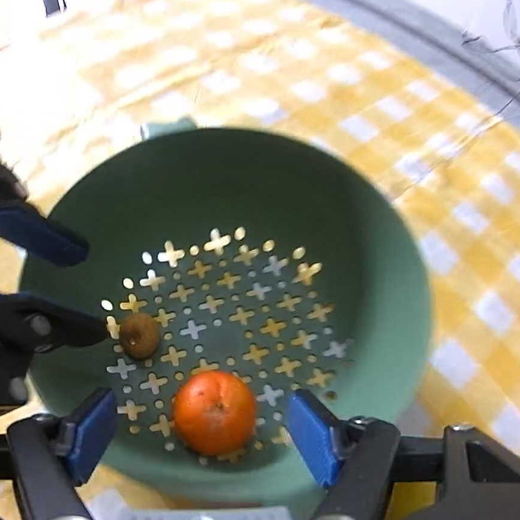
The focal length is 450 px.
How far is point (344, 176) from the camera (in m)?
0.235
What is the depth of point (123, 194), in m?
0.257
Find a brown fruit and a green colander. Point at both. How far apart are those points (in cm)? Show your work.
Brown fruit: pixel (138, 330), depth ≈ 25.4 cm
Green colander: pixel (272, 267), depth ≈ 29.5 cm
Offset in the image plane ≈ 9.0 cm
Depth offset = 29.5 − 25.4 = 4.1 cm
Distance = √(offset in the image plane² + depth offset²) = √(9.0² + 4.1²) = 9.9 cm
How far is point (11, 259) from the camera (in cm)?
30.8
